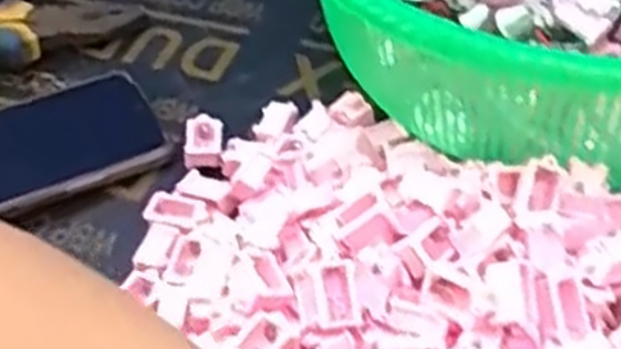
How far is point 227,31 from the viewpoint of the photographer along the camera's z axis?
586mm

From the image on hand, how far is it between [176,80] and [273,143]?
0.300 ft

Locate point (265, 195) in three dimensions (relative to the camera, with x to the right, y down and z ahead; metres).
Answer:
(-0.022, 0.010, 0.469)

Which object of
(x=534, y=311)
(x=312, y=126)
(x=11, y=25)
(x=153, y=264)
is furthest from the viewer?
(x=11, y=25)

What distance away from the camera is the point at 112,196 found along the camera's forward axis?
50.6 cm

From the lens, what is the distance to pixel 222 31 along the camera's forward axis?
587 mm

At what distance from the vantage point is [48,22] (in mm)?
574

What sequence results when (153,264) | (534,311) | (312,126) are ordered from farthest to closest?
(312,126), (153,264), (534,311)

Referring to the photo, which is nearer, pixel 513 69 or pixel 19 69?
pixel 513 69

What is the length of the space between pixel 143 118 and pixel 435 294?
0.210m

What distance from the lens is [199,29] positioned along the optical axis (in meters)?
0.589

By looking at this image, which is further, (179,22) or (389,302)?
(179,22)

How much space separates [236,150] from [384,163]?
3.17 inches

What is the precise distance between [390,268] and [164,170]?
0.524ft

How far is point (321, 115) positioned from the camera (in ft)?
1.690

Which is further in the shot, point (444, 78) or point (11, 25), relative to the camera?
point (11, 25)

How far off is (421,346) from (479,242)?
48mm

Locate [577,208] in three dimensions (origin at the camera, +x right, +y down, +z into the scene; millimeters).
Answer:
(112, 15, 410)

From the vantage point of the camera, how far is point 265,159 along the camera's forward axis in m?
0.475

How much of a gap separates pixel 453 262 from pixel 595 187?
0.071 metres

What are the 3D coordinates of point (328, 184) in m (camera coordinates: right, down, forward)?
(0.008, 0.005, 0.456)

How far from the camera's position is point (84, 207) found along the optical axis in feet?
1.652

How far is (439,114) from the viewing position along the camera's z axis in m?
0.483
